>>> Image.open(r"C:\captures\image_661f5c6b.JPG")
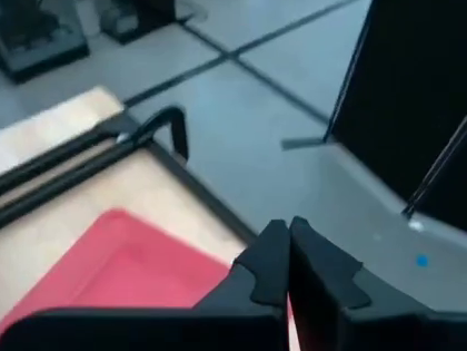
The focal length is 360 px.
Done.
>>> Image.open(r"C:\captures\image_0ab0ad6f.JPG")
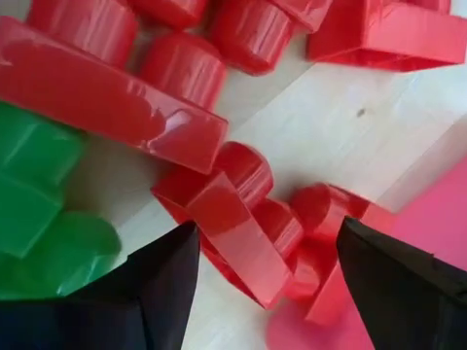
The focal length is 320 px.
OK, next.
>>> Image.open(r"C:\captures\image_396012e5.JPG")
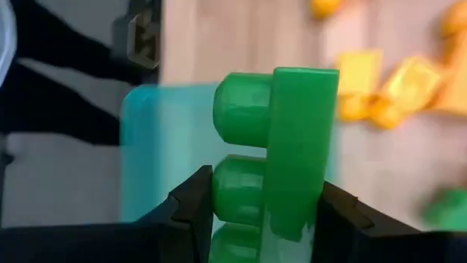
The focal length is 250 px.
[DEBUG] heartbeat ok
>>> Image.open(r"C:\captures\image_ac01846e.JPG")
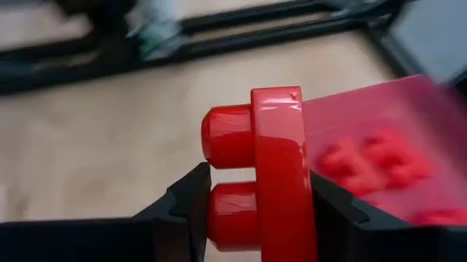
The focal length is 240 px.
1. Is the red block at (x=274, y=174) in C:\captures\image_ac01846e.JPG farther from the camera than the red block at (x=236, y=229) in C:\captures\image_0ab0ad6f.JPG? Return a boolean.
false
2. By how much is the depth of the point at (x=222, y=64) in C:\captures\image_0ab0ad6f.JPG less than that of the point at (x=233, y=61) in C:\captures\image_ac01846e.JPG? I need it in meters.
0.23 m
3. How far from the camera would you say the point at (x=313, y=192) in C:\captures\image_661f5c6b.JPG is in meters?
1.73 m
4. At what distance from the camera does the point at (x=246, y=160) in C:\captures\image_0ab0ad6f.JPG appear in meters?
0.12 m
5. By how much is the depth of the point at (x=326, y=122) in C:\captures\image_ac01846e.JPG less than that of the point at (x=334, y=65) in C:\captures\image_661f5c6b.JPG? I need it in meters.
2.16 m
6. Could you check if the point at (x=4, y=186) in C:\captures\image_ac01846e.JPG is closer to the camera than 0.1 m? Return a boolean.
false
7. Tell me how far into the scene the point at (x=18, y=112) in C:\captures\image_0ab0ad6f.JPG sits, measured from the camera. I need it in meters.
0.08 m
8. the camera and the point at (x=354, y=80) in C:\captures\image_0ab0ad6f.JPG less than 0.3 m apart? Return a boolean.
true
